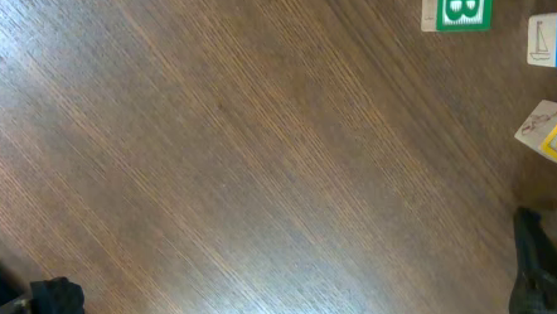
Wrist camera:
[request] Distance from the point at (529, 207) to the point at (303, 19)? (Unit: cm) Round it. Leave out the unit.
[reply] 21
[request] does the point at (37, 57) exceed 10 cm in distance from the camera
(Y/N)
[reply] Y
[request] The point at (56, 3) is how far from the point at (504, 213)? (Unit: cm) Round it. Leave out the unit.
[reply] 34
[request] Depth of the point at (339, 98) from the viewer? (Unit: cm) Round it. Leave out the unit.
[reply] 27
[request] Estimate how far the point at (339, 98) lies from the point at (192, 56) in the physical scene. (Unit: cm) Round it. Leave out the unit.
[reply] 10
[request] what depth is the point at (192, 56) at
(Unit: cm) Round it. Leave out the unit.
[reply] 27
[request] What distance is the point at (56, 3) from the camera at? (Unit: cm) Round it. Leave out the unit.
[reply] 27
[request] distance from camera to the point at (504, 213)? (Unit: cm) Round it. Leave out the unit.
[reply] 29
